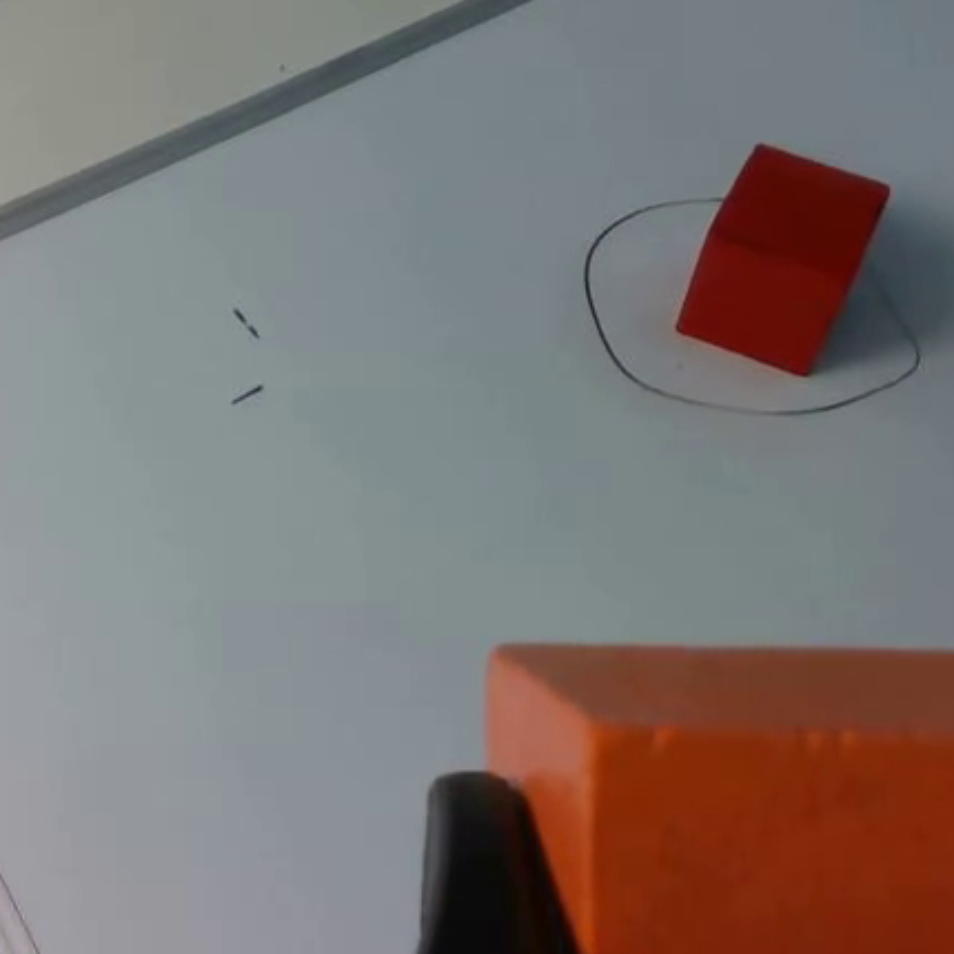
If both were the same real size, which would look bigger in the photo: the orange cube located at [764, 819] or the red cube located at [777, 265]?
the orange cube
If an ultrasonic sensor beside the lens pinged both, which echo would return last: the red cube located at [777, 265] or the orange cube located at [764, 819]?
the red cube
